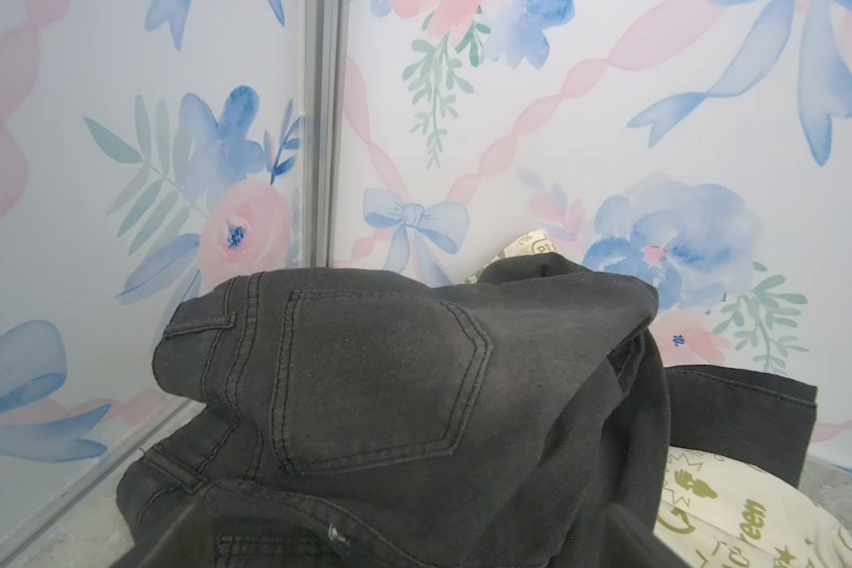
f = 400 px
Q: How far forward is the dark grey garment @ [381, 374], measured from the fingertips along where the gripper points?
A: 134 millimeters
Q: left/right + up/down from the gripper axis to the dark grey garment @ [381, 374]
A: left 9 millimeters / down 60 millimeters
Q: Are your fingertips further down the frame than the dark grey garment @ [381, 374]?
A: yes
